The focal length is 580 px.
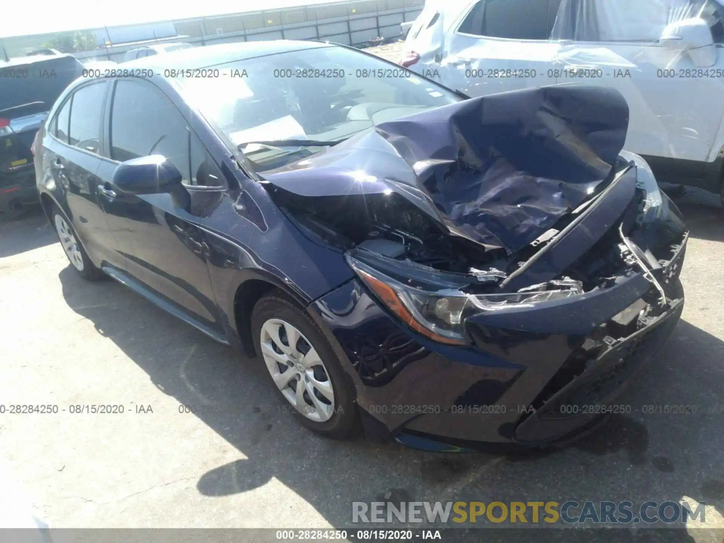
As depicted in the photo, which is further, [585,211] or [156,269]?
[156,269]

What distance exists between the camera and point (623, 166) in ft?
9.02

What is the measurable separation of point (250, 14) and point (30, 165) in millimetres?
24326

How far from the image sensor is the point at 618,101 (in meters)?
2.86

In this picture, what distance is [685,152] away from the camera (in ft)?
13.8

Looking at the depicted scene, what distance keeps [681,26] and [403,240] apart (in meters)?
3.10

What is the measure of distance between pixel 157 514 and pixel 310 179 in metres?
1.58

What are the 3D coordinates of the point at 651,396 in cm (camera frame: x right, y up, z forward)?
(134, -58, 267)

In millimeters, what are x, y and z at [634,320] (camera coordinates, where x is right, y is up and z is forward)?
(1015, -182, 2154)

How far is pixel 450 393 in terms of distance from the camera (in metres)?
2.08

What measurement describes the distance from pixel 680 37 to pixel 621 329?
294 cm

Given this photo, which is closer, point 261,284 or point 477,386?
point 477,386

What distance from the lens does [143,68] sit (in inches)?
134

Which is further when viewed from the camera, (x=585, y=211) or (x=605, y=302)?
(x=585, y=211)

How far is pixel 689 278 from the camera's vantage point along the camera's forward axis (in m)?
3.59

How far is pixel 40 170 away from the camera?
4648 millimetres

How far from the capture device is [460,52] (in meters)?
5.38

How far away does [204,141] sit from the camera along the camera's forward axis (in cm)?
281

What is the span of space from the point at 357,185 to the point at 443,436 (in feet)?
3.38

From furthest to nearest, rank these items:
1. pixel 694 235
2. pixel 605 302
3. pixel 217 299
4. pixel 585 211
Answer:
1. pixel 694 235
2. pixel 217 299
3. pixel 585 211
4. pixel 605 302

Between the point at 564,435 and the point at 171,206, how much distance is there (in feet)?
7.09

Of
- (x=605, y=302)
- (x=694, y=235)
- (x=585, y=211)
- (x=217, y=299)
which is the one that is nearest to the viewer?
(x=605, y=302)

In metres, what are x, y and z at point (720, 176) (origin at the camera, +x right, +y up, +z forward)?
(2.59, 0.69, 4.17)
